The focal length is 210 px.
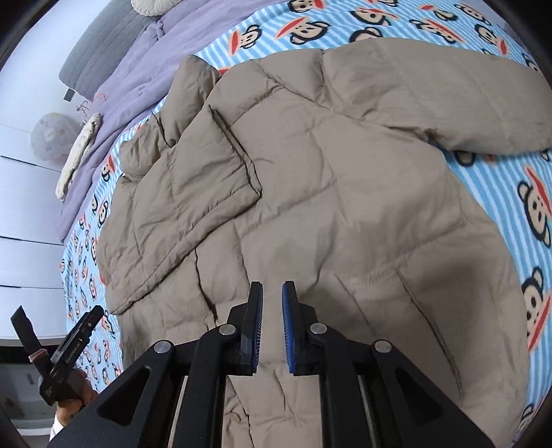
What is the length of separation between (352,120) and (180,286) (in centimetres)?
23.5

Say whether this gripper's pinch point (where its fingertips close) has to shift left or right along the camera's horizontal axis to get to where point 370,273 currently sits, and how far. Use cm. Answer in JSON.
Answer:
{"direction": "right", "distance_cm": 7.0}

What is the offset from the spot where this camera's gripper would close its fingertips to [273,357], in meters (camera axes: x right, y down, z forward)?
(0.002, 0.061, 0.021)

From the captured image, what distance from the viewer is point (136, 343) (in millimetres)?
259

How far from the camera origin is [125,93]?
50.5cm

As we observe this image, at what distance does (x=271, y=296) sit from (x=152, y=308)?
19.1 cm

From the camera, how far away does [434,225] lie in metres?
0.116

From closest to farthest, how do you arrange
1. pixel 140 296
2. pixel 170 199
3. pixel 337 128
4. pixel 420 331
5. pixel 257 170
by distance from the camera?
pixel 420 331 → pixel 337 128 → pixel 257 170 → pixel 170 199 → pixel 140 296

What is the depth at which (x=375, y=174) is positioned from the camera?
13.2cm

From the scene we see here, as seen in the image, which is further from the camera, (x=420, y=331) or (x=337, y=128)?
(x=337, y=128)

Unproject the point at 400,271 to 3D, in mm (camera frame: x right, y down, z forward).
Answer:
(91, 25, 128)

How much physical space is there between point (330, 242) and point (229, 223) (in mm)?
98

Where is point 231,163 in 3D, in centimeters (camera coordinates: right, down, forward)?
(-3.9, -7.2, 20.2)

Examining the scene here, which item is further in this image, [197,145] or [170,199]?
[170,199]

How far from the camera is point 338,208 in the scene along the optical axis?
0.471 feet

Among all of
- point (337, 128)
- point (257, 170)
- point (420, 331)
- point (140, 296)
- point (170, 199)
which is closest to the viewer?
point (420, 331)

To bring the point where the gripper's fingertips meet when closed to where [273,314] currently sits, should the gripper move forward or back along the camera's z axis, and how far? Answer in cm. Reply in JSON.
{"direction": "forward", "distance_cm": 3.0}

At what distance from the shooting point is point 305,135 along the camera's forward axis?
0.164 meters

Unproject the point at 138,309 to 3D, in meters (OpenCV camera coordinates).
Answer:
(-0.203, 0.113, 0.265)

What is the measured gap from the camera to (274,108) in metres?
0.184

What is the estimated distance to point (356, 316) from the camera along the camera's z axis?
0.445 feet

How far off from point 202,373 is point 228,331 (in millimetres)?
23

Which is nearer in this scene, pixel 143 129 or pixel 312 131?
pixel 312 131

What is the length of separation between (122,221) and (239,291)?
240mm

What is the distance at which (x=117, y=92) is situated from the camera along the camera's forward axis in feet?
1.807

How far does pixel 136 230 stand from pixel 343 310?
0.279 m

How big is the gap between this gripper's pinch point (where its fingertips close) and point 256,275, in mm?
48
